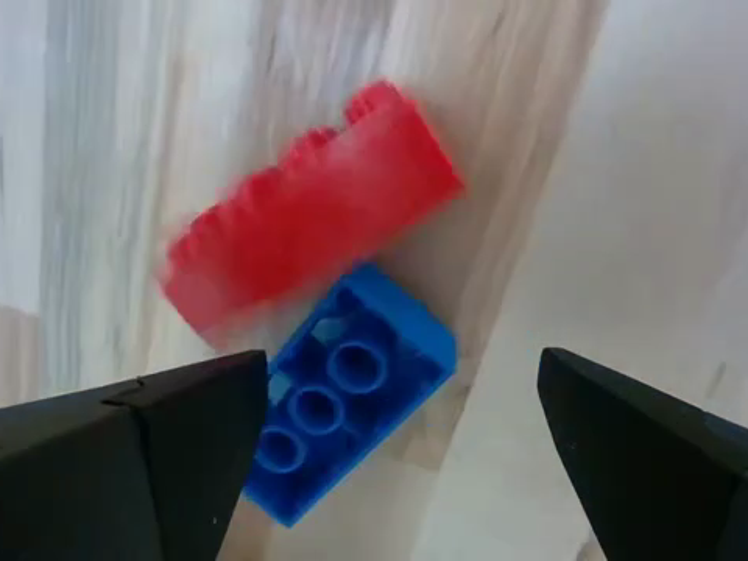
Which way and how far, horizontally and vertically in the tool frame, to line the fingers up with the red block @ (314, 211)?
left: 19 mm, up: 34 mm
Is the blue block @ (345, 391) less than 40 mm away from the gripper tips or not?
yes
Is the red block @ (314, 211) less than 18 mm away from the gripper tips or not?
no
